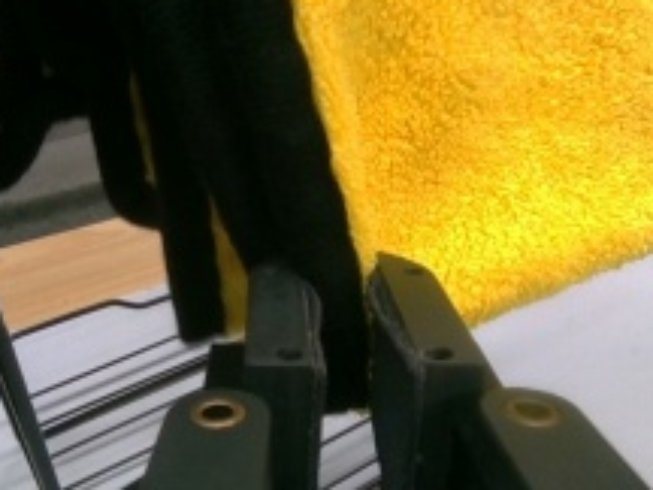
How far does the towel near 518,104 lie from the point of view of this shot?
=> About 143 mm.
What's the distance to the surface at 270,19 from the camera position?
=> About 89 mm.
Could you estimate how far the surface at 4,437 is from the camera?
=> About 303 mm.
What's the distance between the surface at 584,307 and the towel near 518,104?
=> About 333 mm.
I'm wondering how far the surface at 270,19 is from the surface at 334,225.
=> About 30 mm.
